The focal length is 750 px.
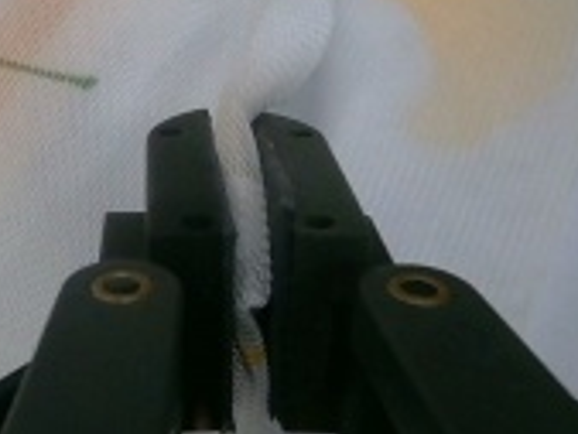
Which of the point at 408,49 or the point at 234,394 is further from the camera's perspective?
the point at 408,49

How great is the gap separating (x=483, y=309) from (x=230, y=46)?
5.6cm

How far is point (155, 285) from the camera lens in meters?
0.075

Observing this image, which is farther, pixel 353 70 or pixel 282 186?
pixel 353 70

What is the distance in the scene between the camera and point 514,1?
13.8cm

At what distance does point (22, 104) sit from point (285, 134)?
0.042m

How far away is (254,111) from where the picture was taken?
0.105 metres

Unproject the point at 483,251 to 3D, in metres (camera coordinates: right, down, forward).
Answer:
(0.030, 0.005, 0.122)

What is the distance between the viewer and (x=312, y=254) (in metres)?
0.082

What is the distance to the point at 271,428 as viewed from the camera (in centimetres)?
9.3

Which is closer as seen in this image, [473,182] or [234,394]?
[234,394]

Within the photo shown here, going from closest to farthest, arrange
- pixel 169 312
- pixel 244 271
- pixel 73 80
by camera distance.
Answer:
pixel 169 312 < pixel 244 271 < pixel 73 80

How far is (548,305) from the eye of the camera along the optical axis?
12.1cm

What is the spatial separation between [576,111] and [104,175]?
0.081 meters

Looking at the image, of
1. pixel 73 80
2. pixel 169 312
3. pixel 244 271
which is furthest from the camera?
pixel 73 80

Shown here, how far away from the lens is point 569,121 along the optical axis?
0.433 feet

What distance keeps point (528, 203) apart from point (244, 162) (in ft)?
0.167

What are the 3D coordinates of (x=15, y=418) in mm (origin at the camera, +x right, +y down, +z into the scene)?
(-22, 16, 58)

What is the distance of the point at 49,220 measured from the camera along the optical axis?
98 mm

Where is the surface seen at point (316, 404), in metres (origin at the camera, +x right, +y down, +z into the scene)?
(0.003, 0.022, 0.087)

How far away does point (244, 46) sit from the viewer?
11.0cm

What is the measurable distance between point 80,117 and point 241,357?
0.135ft

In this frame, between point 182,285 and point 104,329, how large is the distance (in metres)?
0.016
